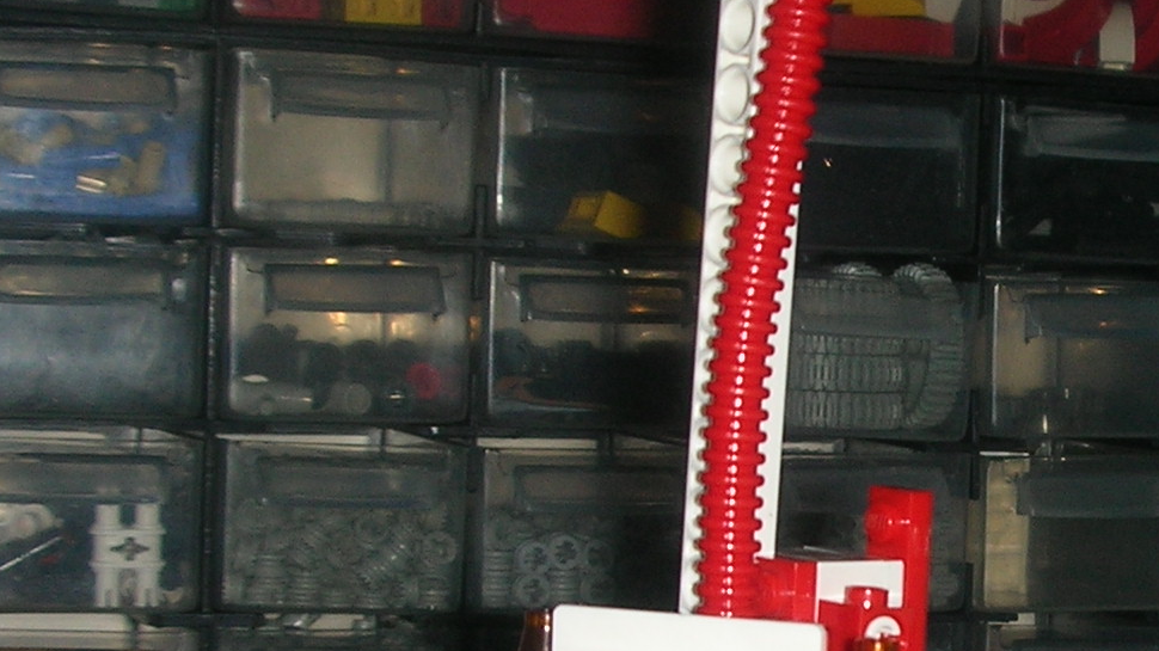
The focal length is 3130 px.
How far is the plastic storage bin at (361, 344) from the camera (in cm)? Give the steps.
Edges: (222, 333), (469, 333)
Physical span ≈ 5.7 cm
Apparent span = 469 - 222 = 247 px
Depth = focal length · physical span / apparent span = 3130 · 5.7 / 247 = 72.2 cm
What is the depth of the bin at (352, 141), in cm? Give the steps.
Edges: (229, 141), (475, 141)
Physical span ≈ 5.5 cm
Apparent span = 475 - 229 = 246 px
Depth = focal length · physical span / apparent span = 3130 · 5.5 / 246 = 70.0 cm
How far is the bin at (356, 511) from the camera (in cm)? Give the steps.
Edges: (218, 523), (463, 523)
Physical span ≈ 6.1 cm
Apparent span = 463 - 218 = 245 px
Depth = focal length · physical span / apparent span = 3130 · 6.1 / 245 = 77.9 cm
